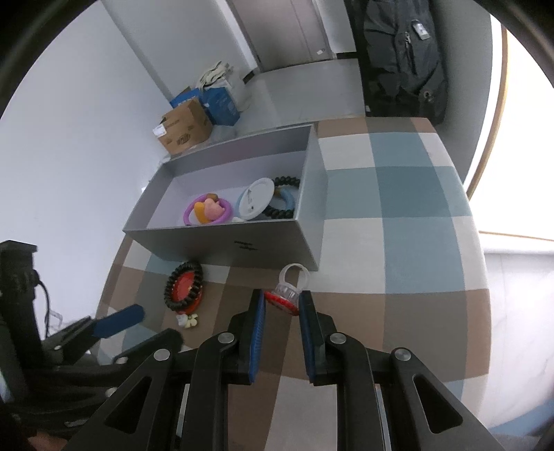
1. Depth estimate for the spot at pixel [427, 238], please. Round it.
0.14 meters
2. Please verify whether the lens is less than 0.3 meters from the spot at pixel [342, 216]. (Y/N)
Y
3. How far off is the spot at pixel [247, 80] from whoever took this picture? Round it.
1.81 meters
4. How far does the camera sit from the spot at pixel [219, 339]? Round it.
0.08 meters
